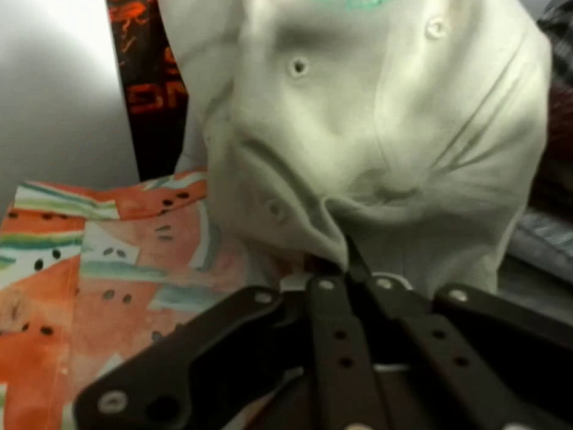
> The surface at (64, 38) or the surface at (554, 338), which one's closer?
the surface at (554, 338)
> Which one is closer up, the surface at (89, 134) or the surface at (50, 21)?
the surface at (50, 21)
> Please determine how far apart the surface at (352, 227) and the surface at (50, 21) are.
20.7 centimetres
